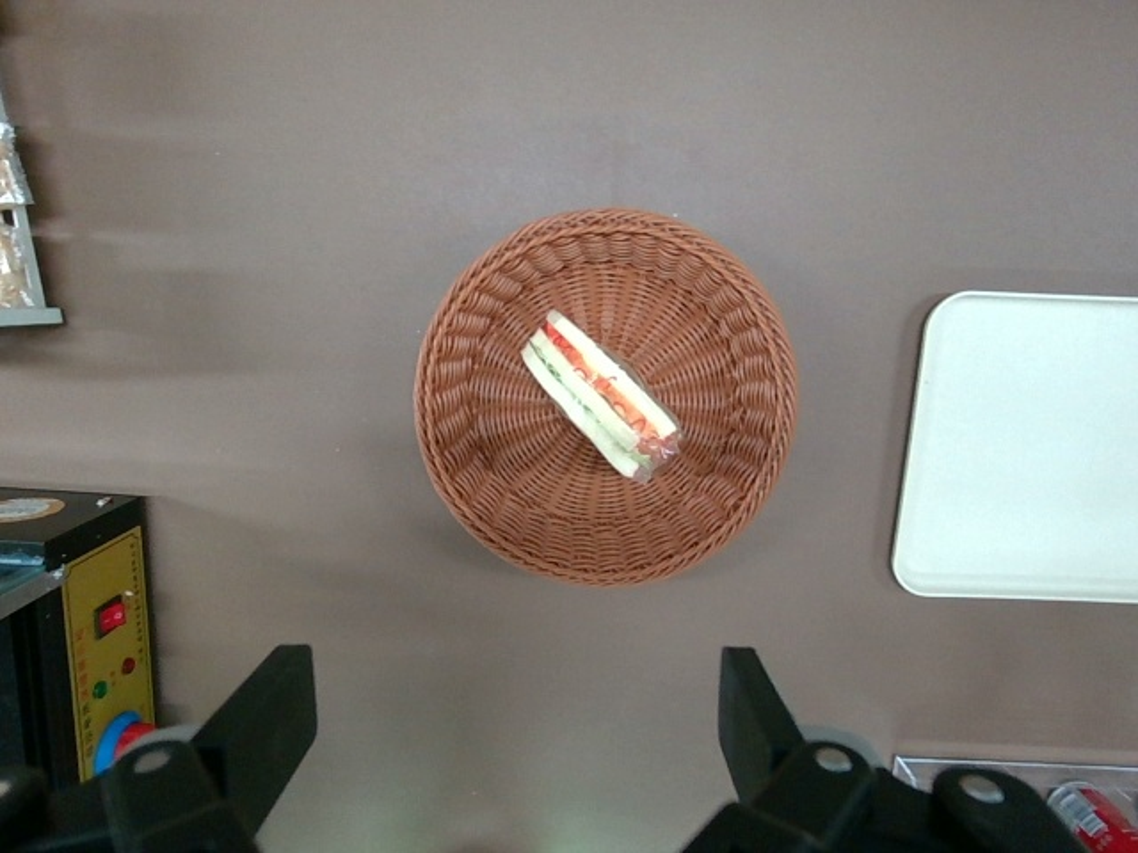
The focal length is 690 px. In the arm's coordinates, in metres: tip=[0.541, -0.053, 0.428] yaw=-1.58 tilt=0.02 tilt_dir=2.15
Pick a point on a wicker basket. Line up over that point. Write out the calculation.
Wicker basket: pixel (649, 288)
Where the gripper would land: (563, 412)
Gap right in the picture ≈ 0.071 m
Gap up in the picture ≈ 0.099 m
Picture right, in the arm's axes = (cos(yaw), sin(yaw)) = (cos(-1.58), sin(-1.58)) = (-0.009, -1.000)
Picture up, in the arm's axes = (-sin(yaw), cos(yaw)) = (1.000, -0.009)
Move = gap right × picture right + gap up × picture up = 0.071 × (-0.009, -1.000) + 0.099 × (1.000, -0.009) = (0.098, -0.072) m
Goal = tip + move = (0.541, -0.053) + (0.098, -0.072) = (0.639, -0.125) m
Length of the move = √(0.098² + (-0.072)²) = 0.122 m
Lined up before moving (within 0.02 m)? 0.122 ≥ 0.02, so no
